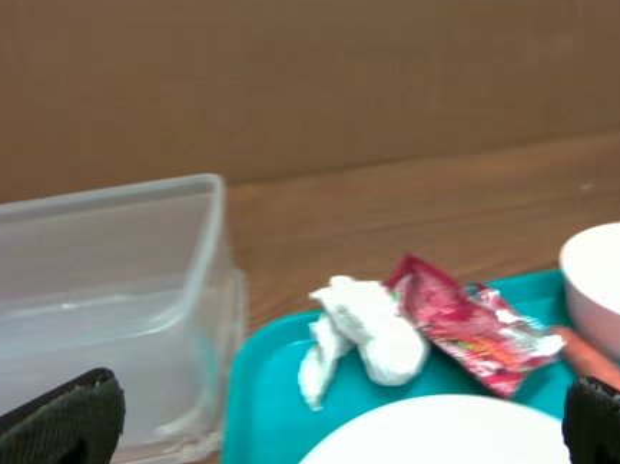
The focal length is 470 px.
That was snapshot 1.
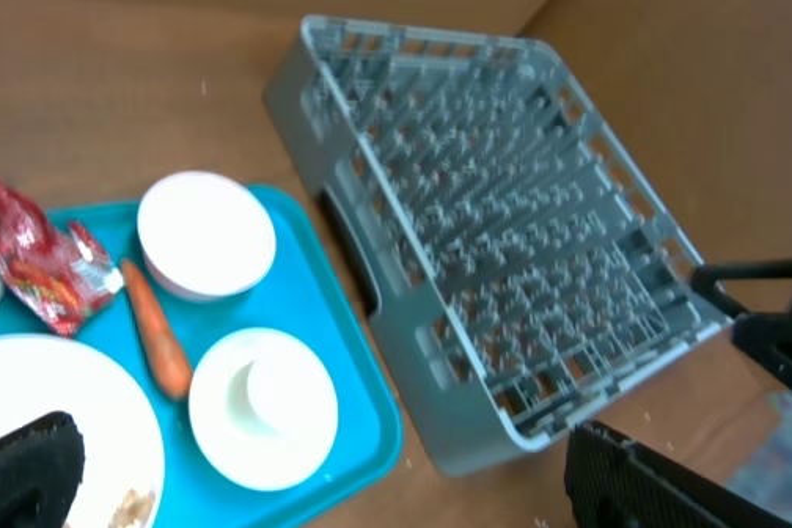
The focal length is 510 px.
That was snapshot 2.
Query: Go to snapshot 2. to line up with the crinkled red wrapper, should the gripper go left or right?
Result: left
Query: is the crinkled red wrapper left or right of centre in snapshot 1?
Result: right
